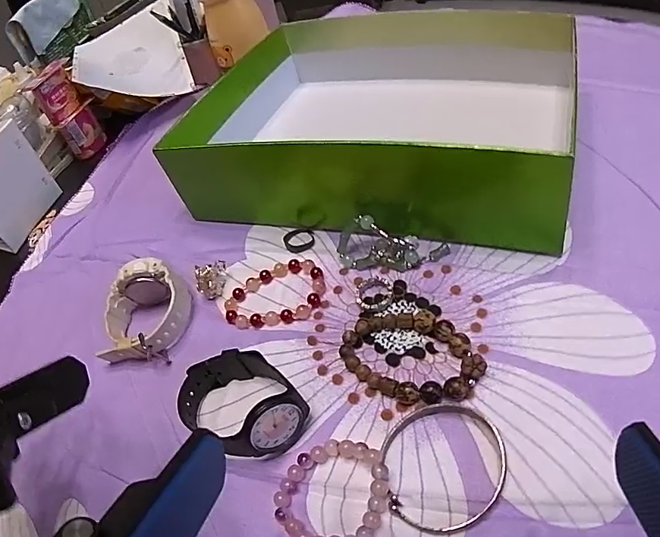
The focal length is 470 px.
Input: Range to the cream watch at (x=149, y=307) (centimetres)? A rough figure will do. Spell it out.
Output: thirty-two centimetres
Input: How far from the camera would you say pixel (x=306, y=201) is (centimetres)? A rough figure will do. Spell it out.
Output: thirty centimetres
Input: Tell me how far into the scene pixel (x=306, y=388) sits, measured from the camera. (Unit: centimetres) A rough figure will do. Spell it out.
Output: twenty-four centimetres
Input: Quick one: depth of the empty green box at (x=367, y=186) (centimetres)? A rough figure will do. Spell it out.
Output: twenty-seven centimetres
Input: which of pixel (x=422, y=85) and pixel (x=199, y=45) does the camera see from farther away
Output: pixel (x=199, y=45)
